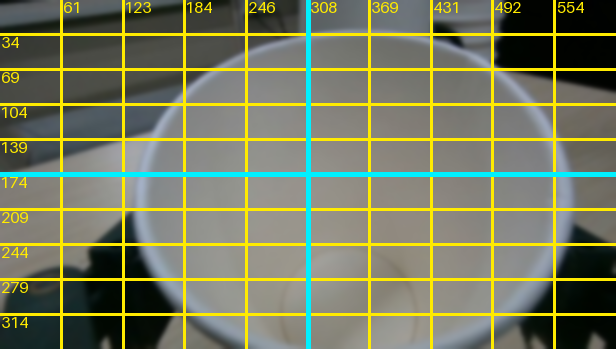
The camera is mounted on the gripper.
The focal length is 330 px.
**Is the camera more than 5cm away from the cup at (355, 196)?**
yep

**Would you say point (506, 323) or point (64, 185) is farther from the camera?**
point (64, 185)

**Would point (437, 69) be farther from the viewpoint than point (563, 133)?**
nope

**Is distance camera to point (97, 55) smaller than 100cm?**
nope

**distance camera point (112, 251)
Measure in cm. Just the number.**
6.6

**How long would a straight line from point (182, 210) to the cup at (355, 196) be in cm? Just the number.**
6.7

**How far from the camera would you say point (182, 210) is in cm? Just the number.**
7.7

